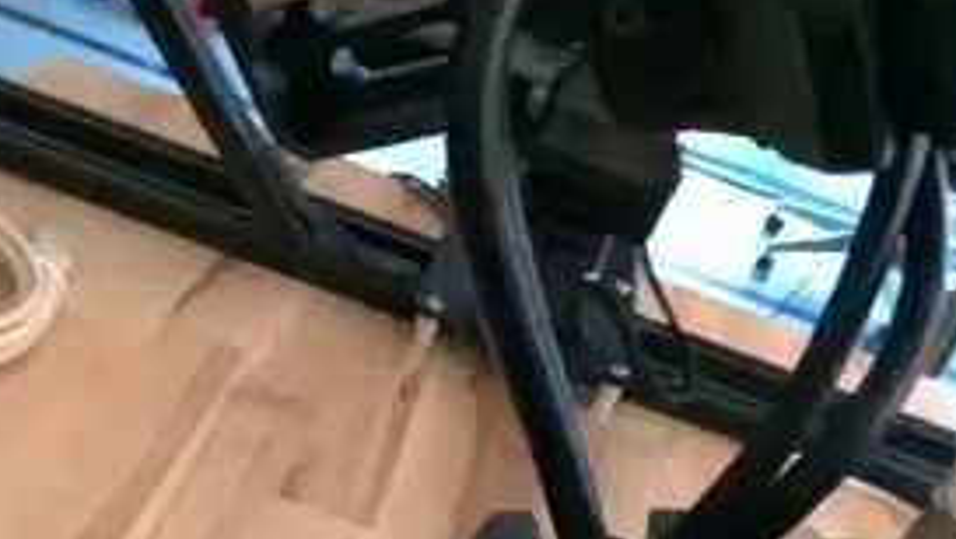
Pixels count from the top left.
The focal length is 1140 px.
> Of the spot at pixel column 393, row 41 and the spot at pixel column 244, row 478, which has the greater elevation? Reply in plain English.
The one that's higher is the spot at pixel column 393, row 41.
